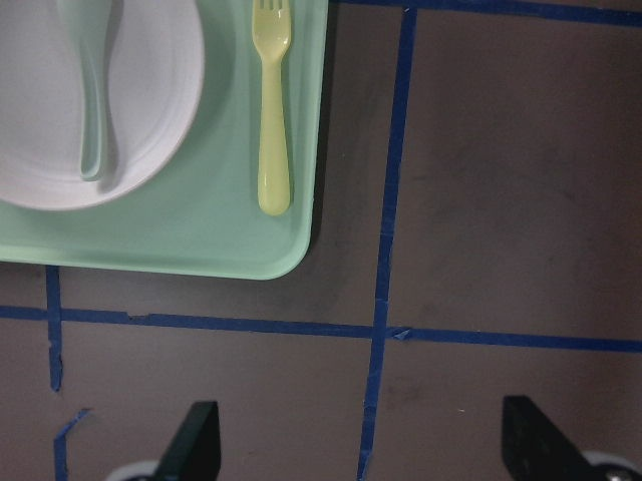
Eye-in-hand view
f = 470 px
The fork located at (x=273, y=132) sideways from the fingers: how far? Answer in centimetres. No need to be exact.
5 to the left
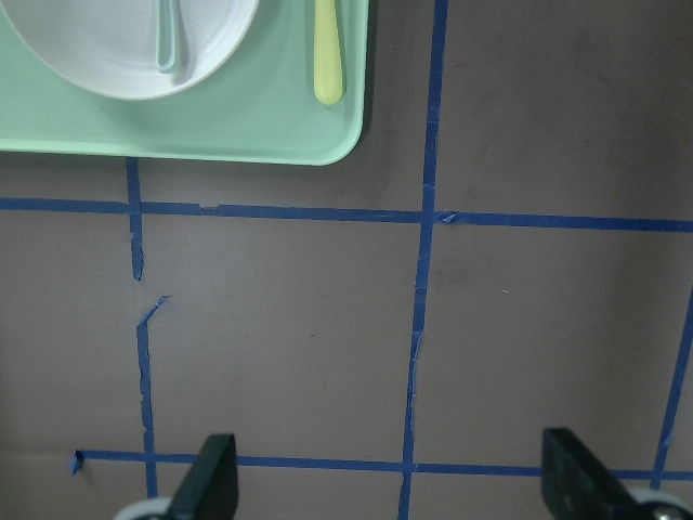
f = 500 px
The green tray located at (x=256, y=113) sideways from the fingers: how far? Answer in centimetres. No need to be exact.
9 to the left
